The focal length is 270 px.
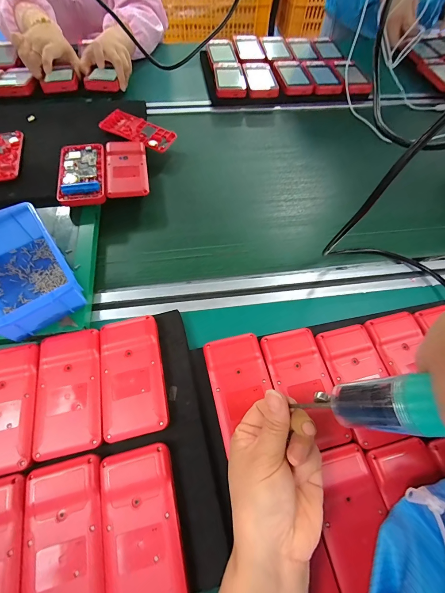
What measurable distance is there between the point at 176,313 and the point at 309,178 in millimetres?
348

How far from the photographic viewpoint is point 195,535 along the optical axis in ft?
0.775

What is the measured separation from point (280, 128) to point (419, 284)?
41.5 cm

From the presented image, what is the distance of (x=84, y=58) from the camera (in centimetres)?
56.1

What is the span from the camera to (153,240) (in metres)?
0.409

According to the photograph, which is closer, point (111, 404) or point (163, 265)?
point (111, 404)

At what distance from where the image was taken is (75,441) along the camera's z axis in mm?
256

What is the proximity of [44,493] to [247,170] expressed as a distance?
0.525m

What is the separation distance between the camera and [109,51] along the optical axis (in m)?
0.532

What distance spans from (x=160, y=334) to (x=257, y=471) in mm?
173

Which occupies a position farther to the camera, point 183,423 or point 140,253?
point 140,253

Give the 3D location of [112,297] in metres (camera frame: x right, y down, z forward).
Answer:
(-0.146, 0.001, 0.361)

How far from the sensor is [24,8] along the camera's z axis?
571mm

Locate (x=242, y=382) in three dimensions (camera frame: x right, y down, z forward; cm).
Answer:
(2.1, 9.0, 28.5)

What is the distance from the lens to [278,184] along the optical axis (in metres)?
0.482

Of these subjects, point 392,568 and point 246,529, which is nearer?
point 246,529

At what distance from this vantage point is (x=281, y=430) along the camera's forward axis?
0.200m

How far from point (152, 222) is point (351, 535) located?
43.0 cm

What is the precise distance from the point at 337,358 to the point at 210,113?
0.545 metres

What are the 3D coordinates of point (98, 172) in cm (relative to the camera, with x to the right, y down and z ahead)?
(-18.7, -18.8, 41.2)

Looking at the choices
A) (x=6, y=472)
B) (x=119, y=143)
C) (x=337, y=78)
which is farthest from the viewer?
(x=337, y=78)

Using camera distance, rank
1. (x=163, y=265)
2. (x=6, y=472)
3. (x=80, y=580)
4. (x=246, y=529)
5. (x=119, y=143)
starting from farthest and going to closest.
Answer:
(x=119, y=143) > (x=163, y=265) > (x=6, y=472) > (x=80, y=580) > (x=246, y=529)

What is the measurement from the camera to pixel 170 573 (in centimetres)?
21.5
